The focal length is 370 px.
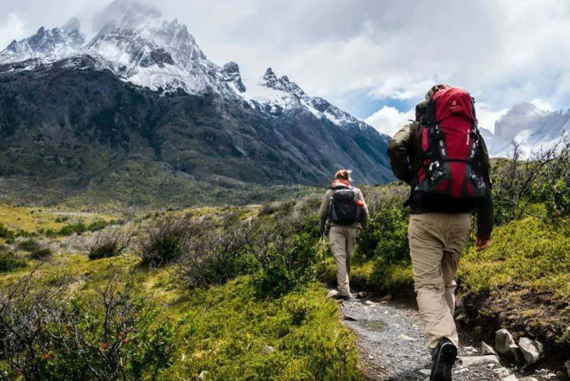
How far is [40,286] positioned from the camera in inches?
363

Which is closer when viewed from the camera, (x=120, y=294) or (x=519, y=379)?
(x=519, y=379)

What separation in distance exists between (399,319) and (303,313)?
1.71 m

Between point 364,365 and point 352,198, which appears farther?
point 352,198

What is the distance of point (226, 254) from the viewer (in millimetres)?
9161

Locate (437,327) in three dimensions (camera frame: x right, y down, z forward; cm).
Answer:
(147, 132, 356)

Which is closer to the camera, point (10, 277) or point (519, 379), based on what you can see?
point (519, 379)

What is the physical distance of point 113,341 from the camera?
4.10 meters

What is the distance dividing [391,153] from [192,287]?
6.15 m

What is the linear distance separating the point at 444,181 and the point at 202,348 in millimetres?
3747

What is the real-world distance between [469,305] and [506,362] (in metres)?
1.26

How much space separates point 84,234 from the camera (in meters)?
26.1

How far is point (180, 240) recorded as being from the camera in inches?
495

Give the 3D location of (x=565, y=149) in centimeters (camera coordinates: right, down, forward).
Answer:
(736, -108, 972)

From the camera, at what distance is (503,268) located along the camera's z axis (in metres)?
5.59

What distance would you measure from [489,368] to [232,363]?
279cm

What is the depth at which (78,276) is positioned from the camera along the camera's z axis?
1121 cm

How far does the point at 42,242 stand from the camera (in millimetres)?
20001

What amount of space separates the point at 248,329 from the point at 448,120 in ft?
12.4

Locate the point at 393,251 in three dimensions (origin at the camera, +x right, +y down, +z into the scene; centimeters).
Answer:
(232, 131, 787)

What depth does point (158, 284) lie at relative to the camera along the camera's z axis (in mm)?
9616

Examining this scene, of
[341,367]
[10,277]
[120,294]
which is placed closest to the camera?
[341,367]

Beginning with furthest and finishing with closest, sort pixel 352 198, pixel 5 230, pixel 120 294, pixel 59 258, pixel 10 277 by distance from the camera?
pixel 5 230
pixel 59 258
pixel 10 277
pixel 352 198
pixel 120 294
